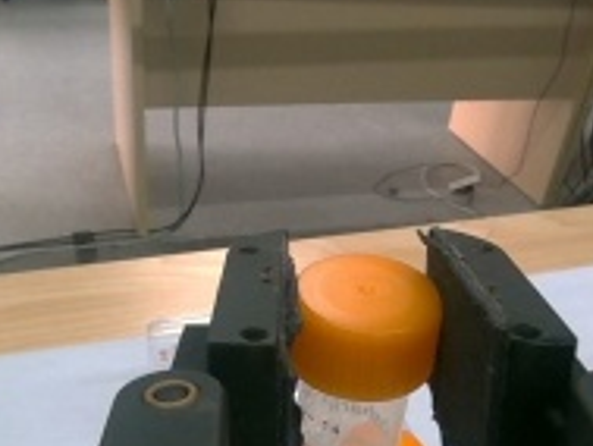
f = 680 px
the wooden desk seen at [378, 29] observed depth (feet): 5
distance camera to point [20, 146] (feet): 7
depth at point [10, 161] (feet): 6
